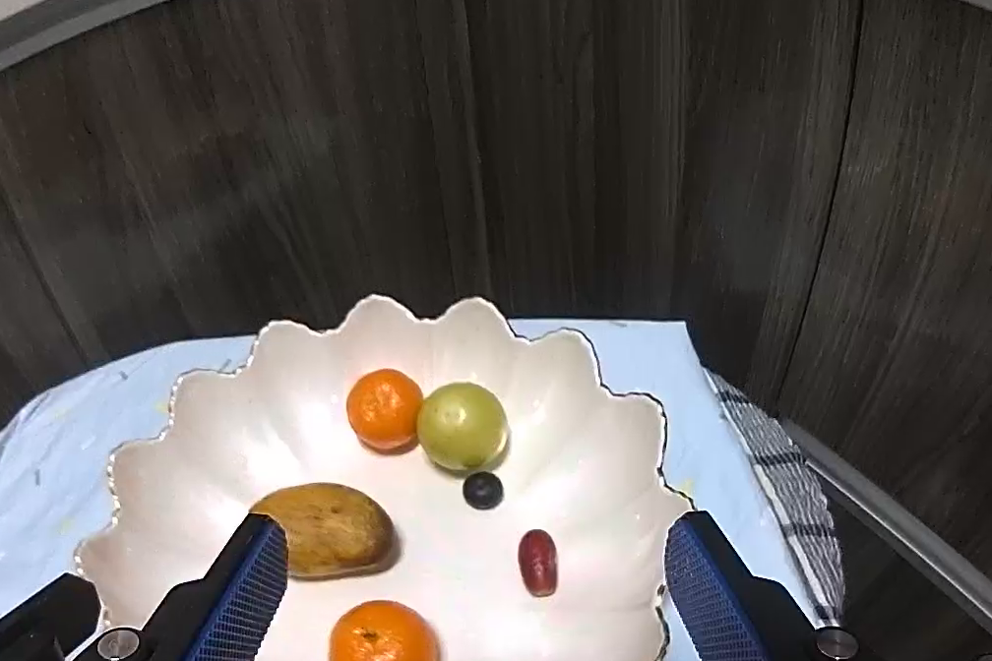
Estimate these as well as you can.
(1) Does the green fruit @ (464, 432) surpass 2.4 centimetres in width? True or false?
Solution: True.
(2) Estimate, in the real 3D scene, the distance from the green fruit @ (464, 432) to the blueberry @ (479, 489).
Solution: 3.2 centimetres.
